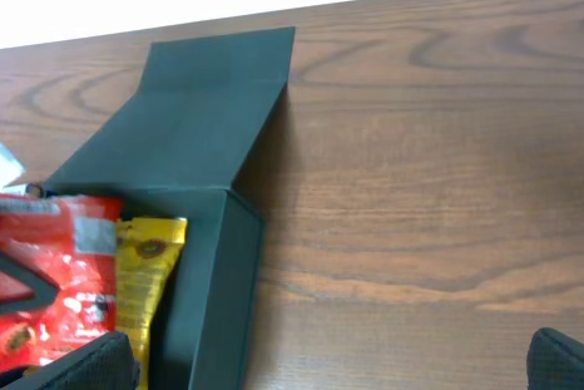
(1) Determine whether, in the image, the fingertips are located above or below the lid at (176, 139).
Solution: Below.
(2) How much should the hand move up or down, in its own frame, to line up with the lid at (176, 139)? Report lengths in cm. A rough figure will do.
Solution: Down: 3 cm.
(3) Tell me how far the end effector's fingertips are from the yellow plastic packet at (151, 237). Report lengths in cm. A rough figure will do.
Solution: 34 cm.
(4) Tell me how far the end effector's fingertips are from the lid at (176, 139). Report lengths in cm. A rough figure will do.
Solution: 36 cm.
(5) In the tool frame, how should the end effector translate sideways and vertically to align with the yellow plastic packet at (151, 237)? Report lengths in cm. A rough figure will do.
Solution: Left: 17 cm, then down: 12 cm.
